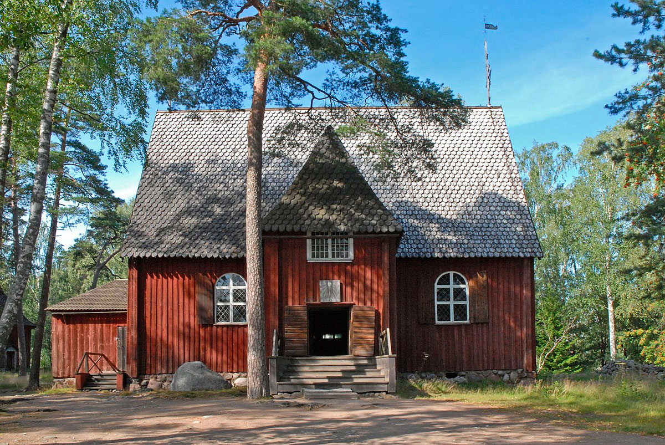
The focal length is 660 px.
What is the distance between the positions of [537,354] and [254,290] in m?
16.5

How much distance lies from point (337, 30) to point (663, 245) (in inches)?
625

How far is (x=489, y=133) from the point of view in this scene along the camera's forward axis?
22594 millimetres

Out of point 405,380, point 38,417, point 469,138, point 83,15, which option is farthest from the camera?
point 469,138

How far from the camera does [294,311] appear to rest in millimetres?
17812

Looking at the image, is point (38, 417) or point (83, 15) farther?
point (83, 15)

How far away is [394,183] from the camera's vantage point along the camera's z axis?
2159 centimetres

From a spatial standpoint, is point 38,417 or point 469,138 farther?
point 469,138

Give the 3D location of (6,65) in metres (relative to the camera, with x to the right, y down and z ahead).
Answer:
(-8.53, -4.11, 17.28)

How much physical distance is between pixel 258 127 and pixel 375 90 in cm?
298

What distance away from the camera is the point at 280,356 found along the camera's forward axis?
56.2 ft

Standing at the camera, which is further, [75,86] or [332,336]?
[332,336]

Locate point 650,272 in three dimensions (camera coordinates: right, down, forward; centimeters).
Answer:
(1315, 208, 2730)

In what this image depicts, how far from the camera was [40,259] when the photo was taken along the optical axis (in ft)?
145

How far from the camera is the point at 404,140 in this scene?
1711 centimetres

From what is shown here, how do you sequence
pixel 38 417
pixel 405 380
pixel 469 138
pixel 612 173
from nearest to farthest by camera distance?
pixel 38 417
pixel 405 380
pixel 469 138
pixel 612 173

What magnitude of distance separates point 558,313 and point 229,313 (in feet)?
42.5

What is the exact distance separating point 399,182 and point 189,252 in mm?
7153

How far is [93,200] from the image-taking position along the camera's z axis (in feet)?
94.2

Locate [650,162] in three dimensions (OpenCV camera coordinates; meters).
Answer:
(8.64, -1.62, 17.94)

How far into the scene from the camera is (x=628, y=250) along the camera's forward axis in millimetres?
32844

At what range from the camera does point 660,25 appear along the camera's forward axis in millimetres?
19766

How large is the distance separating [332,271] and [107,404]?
258 inches
